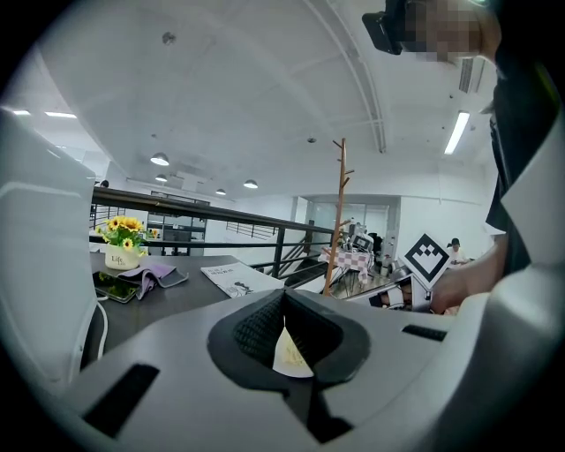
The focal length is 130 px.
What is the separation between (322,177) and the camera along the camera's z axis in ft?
13.136

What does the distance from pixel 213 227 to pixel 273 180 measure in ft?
14.850

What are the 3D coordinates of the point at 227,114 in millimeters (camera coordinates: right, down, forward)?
(-1378, -2815, 2635)

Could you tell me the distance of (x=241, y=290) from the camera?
37.0 cm

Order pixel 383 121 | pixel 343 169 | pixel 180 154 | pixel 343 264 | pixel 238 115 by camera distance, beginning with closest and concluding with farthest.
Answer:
pixel 343 169, pixel 343 264, pixel 383 121, pixel 238 115, pixel 180 154

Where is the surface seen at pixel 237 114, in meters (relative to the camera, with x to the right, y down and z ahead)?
(-1.126, -2.795, 2.663)

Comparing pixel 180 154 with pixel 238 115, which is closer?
pixel 238 115

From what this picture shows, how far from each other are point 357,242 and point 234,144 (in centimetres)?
453.6

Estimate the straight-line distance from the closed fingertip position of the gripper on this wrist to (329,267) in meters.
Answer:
0.893

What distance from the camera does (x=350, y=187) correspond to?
359.0 centimetres

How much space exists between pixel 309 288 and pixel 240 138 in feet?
14.421

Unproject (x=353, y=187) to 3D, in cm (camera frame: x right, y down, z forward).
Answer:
(206.3, -112.1, 352.6)

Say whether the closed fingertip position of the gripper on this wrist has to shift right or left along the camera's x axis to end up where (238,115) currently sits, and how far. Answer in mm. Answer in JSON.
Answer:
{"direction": "left", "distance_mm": 1094}

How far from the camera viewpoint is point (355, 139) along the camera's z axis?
9.761 feet

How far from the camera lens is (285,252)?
3579mm

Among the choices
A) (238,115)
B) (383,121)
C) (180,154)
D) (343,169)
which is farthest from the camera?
(180,154)

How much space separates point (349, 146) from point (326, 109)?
4.795 feet

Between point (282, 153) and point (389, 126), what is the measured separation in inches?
127.92

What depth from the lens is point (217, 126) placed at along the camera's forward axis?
3065mm

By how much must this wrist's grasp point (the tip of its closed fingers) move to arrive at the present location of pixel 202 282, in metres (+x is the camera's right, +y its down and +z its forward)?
(-0.266, 0.128, 0.268)

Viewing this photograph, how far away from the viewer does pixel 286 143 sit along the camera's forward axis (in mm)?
3751

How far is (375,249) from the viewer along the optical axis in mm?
4010

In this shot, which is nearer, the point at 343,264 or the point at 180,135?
the point at 343,264

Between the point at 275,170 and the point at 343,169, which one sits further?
the point at 275,170

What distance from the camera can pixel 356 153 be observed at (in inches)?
134.91

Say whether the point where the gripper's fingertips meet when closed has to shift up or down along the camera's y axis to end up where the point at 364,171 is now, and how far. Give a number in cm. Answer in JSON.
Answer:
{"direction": "up", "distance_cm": 161.5}

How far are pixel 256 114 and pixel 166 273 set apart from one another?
372.4cm
